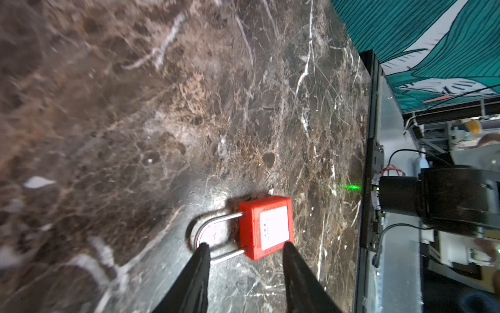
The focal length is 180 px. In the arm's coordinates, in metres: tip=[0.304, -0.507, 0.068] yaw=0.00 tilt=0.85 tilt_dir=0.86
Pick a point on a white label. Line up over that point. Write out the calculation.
White label: pixel (275, 234)
Going straight down, the gripper lands at: (207, 232)
Error right in the image ≈ 0.054 m
Error up in the image ≈ -0.006 m
Image right, in the arm's axes = (cos(yaw), sin(yaw)) = (cos(0.00), sin(0.00)) = (1.000, 0.000)
Image up, in the arm's axes = (-sin(yaw), cos(yaw)) = (0.000, 1.000)
Move = error right * image right + error up * image up = 0.054 * (1.000, 0.000) + (-0.006) * (0.000, 1.000) = (0.054, -0.006) m
Target = tip + move = (0.304, -0.507) + (0.054, -0.006) = (0.358, -0.513) m
Length of the move = sqrt(0.054^2 + (-0.006)^2) = 0.054 m
Lined up before the move (within 0.02 m)? 0.054 >= 0.02, so no
